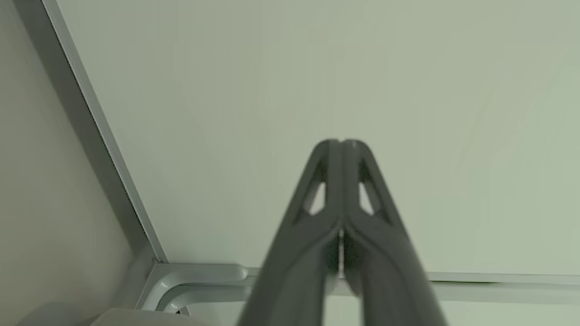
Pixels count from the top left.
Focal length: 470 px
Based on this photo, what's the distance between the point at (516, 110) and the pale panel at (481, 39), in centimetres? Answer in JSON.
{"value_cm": 11.9}
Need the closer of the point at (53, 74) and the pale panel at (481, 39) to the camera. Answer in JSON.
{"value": "pale panel at (481, 39)"}
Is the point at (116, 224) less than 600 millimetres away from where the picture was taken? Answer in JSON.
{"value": false}
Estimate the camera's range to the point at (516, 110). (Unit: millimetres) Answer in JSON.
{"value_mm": 601}
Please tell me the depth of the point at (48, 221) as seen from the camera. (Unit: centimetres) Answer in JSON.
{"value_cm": 73.2}
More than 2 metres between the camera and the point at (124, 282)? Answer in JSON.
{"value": false}
